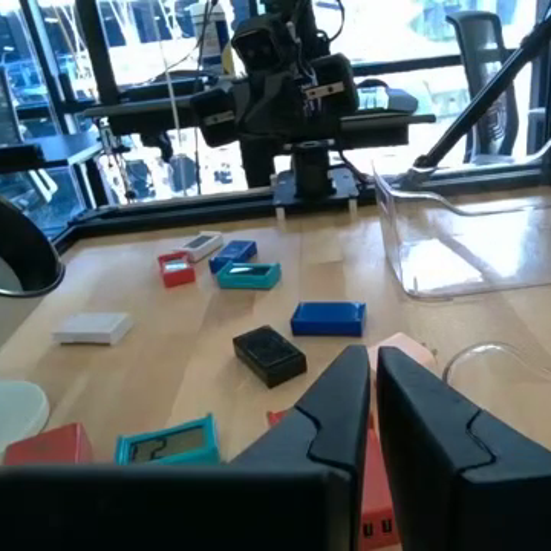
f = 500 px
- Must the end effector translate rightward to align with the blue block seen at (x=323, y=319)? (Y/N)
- N
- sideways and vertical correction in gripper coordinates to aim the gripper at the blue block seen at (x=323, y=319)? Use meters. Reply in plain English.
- The alignment correction needed for the blue block seen at (x=323, y=319) in the gripper frame is 0.011 meters to the left and 0.123 meters down.
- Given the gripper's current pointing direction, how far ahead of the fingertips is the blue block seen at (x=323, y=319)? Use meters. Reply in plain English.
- Measured along the approach axis, the fingertips are short of the blue block seen at (x=323, y=319) by 0.297 meters.
